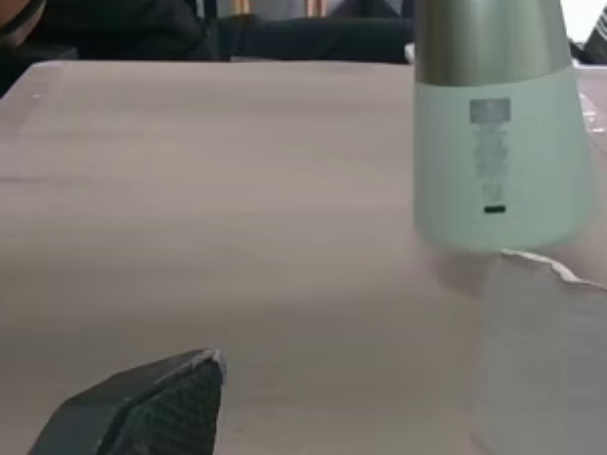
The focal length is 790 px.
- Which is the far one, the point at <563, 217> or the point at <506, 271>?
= point at <563, 217>
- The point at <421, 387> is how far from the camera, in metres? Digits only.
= 0.279
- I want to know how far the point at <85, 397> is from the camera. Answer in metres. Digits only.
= 0.080
